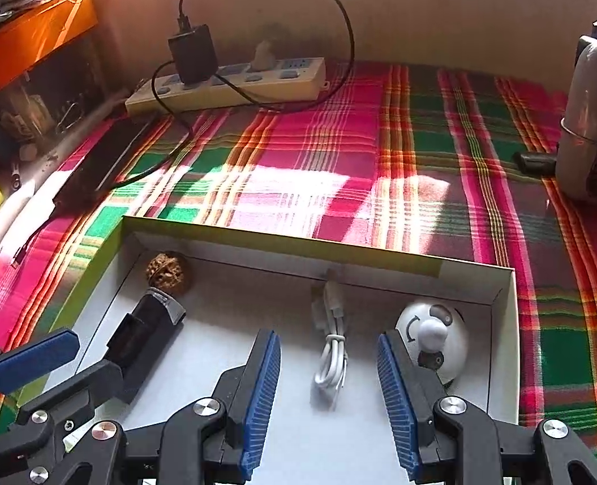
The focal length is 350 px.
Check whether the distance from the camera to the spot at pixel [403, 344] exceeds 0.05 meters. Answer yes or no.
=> yes
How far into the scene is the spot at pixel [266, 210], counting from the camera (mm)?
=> About 248 millimeters from the camera.
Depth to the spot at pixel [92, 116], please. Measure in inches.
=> It's roughly 18.6 inches from the lens.
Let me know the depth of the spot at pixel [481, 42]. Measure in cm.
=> Somewhere near 34.7 centimeters.
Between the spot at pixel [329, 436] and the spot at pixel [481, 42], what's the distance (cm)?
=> Roughly 45.8 centimeters.
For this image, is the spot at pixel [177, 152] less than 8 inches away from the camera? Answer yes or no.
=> no
